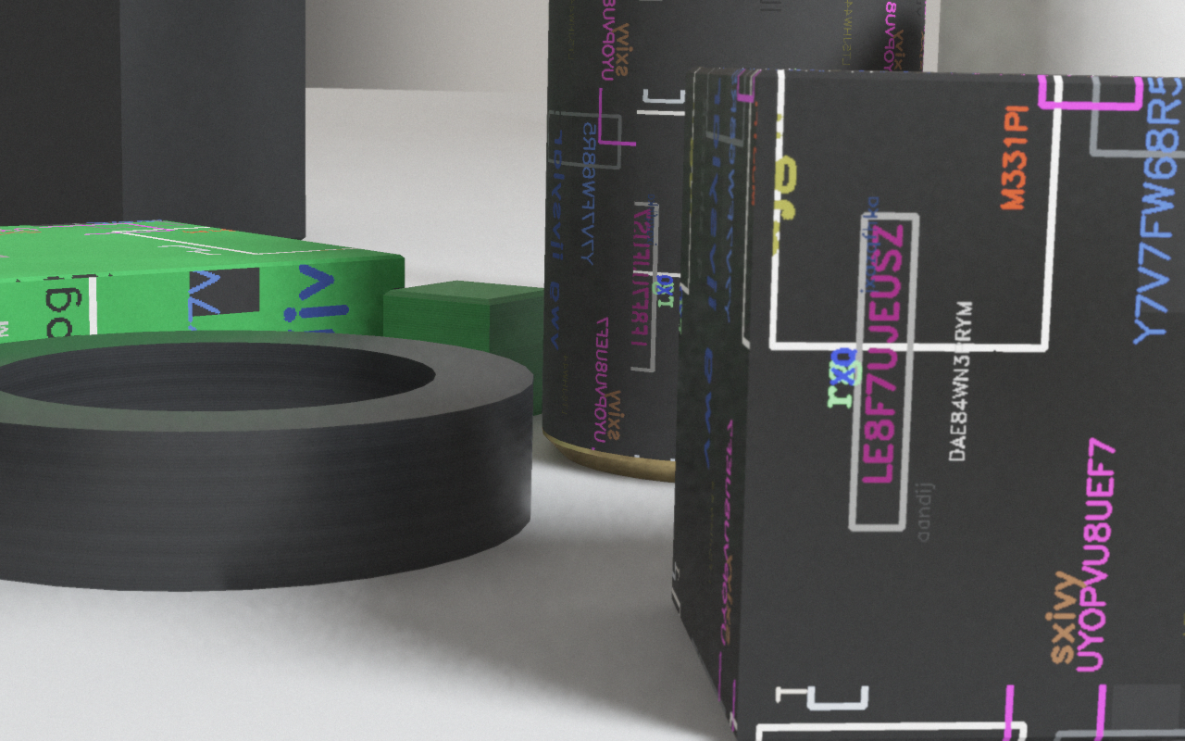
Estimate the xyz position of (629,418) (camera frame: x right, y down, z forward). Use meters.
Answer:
(0.007, 0.009, 0.376)

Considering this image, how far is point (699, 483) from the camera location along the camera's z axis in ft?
0.871

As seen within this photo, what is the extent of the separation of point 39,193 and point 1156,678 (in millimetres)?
670

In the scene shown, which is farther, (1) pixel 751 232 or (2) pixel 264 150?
(2) pixel 264 150

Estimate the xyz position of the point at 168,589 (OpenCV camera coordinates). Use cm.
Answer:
(-6.2, 3.2, 29.5)

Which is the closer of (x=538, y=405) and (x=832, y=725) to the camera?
(x=832, y=725)

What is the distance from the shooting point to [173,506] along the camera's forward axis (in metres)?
0.293

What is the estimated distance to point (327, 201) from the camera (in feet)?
3.571

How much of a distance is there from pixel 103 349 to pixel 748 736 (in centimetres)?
18.3

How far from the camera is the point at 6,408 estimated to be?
30.7 cm

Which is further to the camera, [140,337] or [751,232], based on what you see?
[140,337]

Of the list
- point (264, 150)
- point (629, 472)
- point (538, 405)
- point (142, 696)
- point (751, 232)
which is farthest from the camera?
point (264, 150)

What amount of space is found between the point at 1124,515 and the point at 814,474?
0.037 metres

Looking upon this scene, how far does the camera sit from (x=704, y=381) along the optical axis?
261 mm

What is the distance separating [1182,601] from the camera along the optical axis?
0.235m

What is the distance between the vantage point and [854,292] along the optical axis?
226 millimetres

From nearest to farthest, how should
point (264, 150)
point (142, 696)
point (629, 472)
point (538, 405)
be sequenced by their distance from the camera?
point (142, 696)
point (629, 472)
point (538, 405)
point (264, 150)

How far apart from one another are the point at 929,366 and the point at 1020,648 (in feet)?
0.117

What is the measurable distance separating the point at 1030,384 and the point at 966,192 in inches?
0.93

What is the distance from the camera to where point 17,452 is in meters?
0.296

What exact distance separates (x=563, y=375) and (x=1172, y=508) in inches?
6.80

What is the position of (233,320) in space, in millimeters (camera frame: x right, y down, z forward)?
(-76, -10, 423)

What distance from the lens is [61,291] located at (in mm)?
396
